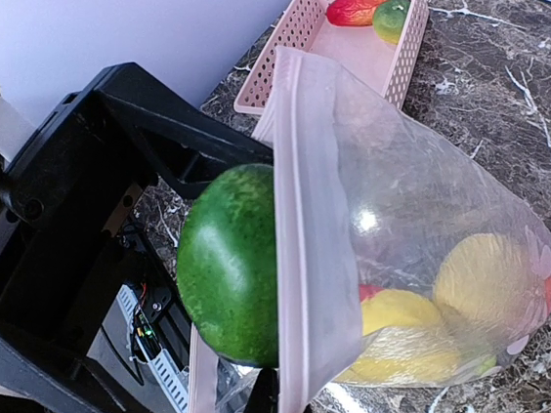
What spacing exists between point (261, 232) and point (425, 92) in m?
0.411

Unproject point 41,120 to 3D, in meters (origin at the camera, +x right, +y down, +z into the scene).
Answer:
(-0.420, -0.156, 0.487)

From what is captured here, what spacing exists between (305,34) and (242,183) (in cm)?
51.6

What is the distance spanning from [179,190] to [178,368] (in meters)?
0.395

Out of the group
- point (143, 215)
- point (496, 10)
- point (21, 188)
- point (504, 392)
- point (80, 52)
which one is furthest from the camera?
point (143, 215)

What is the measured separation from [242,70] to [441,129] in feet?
1.294

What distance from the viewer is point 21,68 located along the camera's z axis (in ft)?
1.372

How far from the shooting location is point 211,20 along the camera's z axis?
587mm

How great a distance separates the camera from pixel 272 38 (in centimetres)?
46.2

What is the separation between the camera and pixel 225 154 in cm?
9.9

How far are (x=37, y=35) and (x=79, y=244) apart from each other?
521 mm

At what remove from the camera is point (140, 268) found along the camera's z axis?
0.532 m

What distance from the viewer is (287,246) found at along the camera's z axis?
0.066 m

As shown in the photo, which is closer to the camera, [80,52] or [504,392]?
[504,392]

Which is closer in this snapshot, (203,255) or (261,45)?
(203,255)

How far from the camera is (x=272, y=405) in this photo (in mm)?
71

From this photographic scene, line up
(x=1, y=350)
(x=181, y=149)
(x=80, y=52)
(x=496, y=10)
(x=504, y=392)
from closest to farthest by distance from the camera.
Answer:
(x=1, y=350)
(x=181, y=149)
(x=504, y=392)
(x=496, y=10)
(x=80, y=52)

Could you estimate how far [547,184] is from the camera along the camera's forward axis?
278mm

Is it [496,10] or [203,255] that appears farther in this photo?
[496,10]

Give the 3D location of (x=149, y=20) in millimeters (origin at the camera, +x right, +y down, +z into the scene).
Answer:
(-228, -340, 516)

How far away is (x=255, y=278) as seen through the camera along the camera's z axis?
0.227 feet

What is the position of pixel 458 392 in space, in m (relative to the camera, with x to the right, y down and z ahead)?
(0.180, 0.181, 0.260)

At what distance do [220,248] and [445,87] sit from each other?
42.1cm
